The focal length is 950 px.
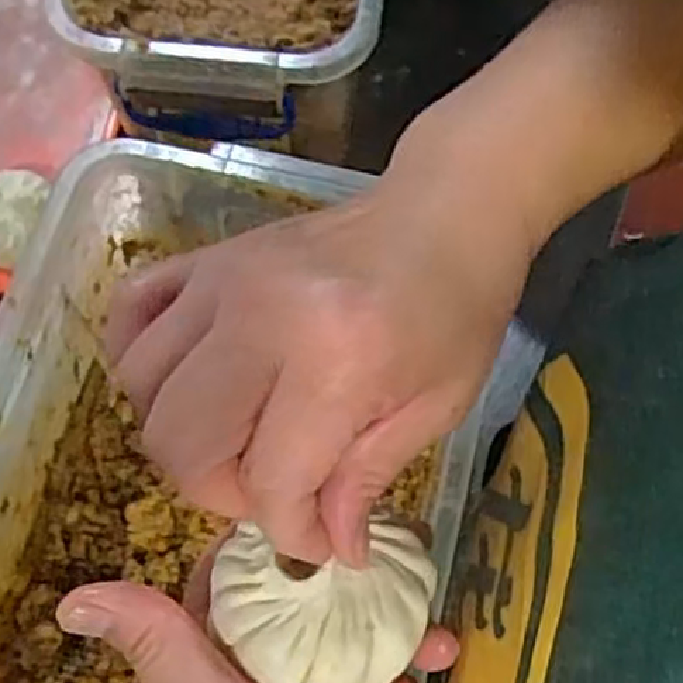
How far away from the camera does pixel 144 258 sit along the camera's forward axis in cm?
54.4

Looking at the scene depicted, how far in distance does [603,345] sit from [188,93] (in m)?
0.356

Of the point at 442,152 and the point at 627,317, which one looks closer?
the point at 627,317

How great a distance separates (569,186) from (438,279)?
0.227 feet

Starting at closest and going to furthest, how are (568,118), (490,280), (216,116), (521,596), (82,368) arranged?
(521,596) < (490,280) < (568,118) < (82,368) < (216,116)

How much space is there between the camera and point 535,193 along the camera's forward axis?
0.296 m

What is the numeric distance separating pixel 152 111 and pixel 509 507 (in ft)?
1.231

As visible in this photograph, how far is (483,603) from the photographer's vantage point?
0.887 feet

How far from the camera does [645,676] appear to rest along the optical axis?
19.4 centimetres

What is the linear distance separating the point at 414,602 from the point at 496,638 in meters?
0.032

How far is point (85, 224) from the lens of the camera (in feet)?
1.586

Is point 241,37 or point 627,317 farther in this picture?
point 241,37

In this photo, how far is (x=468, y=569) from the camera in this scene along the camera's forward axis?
0.962ft

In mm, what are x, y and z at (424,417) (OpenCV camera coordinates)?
(24, 22, 267)

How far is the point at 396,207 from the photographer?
276 mm

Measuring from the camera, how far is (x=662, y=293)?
24.0cm

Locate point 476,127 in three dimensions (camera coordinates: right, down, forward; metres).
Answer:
(0.042, -0.065, 0.298)

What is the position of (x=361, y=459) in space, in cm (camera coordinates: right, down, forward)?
(0.6, 3.4, 26.7)

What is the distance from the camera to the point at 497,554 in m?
0.271

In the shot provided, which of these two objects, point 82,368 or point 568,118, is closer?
point 568,118

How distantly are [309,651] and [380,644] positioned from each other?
21 mm

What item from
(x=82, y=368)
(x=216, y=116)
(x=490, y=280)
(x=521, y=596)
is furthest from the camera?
(x=216, y=116)

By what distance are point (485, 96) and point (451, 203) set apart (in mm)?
46
